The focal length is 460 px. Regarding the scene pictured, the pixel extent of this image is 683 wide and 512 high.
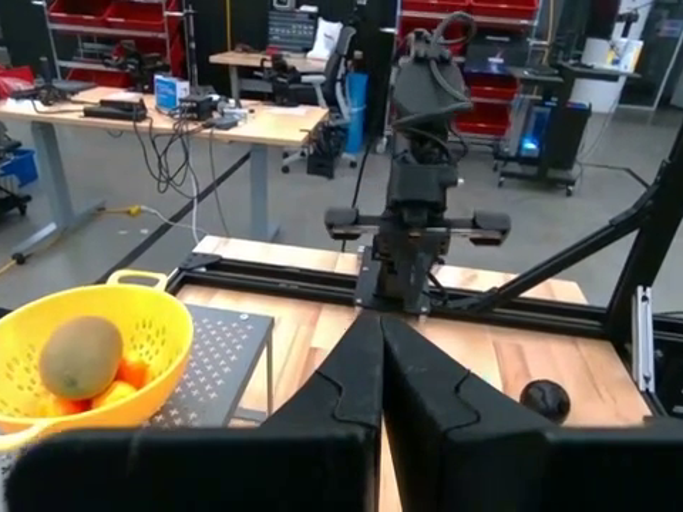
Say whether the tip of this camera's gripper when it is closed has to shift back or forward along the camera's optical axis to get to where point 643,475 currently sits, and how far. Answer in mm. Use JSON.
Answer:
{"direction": "back", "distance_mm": 74}

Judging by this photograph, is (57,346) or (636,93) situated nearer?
(57,346)

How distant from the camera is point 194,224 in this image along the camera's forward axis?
286.1cm

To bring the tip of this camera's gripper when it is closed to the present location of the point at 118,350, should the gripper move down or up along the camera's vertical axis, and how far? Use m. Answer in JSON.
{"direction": "down", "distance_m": 0.050}

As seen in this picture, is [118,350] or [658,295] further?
[658,295]

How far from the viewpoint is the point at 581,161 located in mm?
4384

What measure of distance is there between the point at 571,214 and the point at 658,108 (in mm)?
3428

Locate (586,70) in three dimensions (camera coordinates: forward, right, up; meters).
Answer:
(3.398, 1.812, 1.371)

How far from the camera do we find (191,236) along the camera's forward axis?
2.758m

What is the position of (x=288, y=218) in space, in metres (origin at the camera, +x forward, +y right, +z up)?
(3.039, -0.352, 0.247)

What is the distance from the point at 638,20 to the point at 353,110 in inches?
88.10

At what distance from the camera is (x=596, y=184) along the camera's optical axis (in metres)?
4.103

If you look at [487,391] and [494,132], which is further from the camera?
[494,132]

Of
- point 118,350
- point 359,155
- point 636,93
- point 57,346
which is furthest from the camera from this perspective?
point 636,93

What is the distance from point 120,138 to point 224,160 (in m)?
1.172

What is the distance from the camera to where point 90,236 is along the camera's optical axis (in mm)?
2668

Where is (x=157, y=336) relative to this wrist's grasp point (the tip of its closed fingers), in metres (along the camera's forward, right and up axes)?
(0.281, -0.167, -0.049)

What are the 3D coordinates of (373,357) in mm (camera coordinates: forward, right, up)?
(81, 6, -18)

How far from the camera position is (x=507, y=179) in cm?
398.6

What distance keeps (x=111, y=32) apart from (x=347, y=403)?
5.221 metres

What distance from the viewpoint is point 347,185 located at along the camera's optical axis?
143.27 inches

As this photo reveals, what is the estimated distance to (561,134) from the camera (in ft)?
12.147

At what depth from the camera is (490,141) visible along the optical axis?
443.4 cm

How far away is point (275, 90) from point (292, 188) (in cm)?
96.6

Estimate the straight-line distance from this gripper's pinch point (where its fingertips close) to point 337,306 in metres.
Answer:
0.673

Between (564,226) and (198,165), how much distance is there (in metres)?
2.759

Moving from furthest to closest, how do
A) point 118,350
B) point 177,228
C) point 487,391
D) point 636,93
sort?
point 636,93
point 177,228
point 118,350
point 487,391
